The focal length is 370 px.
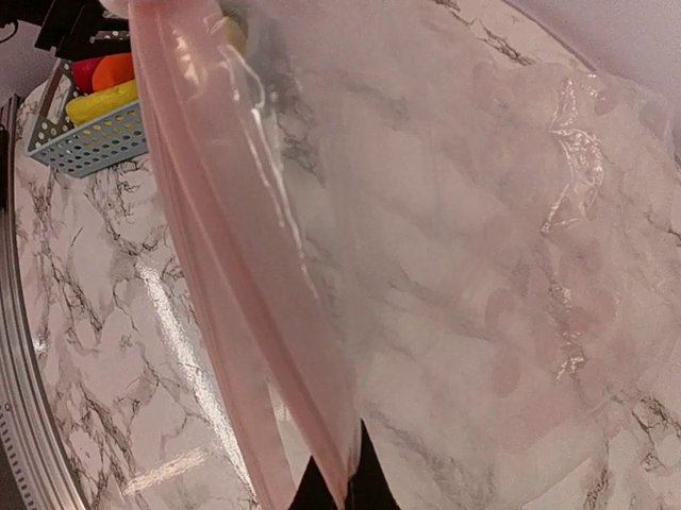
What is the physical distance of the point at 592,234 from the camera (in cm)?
25.5

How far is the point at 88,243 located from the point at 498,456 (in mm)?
439

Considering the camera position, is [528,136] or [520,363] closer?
[520,363]

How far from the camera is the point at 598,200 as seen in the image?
261 mm

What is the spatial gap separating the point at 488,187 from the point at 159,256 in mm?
301

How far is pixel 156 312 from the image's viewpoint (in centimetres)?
30.3

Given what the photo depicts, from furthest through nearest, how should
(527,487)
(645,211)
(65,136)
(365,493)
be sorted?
(65,136) > (645,211) > (527,487) > (365,493)

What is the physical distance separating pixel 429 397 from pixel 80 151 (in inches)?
16.22

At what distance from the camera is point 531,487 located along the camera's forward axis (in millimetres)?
209

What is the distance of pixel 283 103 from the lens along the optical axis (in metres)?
0.344

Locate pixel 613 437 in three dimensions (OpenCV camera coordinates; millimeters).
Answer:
(224, 147, 205)

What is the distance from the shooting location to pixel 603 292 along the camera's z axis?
240mm

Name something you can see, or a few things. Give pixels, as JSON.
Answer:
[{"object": "pinkish zipper", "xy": [229, 255]}]

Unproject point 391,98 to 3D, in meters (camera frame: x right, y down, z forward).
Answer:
(0.056, -0.146, 0.325)

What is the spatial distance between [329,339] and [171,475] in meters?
0.189

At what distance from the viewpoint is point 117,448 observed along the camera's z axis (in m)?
0.272

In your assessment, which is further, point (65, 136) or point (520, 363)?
point (65, 136)

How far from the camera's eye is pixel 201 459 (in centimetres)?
25.8
